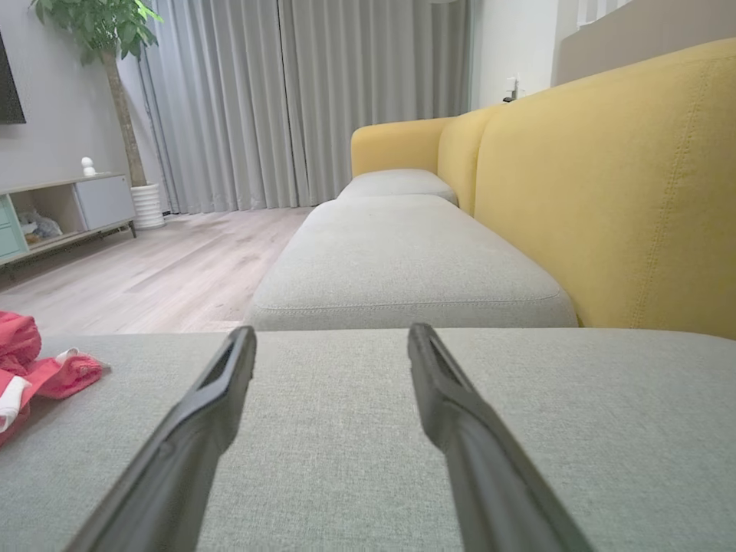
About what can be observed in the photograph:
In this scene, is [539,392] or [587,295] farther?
[587,295]

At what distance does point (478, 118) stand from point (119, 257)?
218.5 cm

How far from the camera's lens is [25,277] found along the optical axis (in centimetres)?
198.0

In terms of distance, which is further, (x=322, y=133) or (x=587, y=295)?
(x=322, y=133)

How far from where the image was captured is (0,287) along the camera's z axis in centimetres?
184.0

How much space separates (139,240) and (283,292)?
8.609ft

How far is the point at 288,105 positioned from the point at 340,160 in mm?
663

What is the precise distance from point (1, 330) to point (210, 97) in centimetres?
372.7

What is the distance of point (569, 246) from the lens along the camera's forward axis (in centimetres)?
71.9

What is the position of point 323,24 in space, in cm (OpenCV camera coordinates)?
(-37.3, -208.6, 325.8)

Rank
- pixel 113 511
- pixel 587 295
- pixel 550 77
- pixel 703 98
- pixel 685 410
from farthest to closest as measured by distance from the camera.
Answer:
pixel 550 77
pixel 587 295
pixel 703 98
pixel 685 410
pixel 113 511

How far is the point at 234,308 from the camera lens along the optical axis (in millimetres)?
1441

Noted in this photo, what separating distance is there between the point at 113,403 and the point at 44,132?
307.9 centimetres

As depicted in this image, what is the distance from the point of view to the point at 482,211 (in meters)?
1.425

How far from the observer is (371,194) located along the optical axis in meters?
1.804

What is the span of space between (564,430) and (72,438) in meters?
0.370

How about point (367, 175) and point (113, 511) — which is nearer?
point (113, 511)

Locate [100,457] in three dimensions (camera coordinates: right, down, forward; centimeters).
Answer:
(-19.4, 13.1, 24.3)

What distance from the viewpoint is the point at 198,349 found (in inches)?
15.82

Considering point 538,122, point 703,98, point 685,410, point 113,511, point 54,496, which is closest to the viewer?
point 113,511

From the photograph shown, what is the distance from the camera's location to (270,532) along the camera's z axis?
19.3cm

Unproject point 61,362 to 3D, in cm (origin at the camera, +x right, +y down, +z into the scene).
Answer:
(-29.8, 8.3, 33.0)

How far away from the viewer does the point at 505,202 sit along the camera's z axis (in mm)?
1143
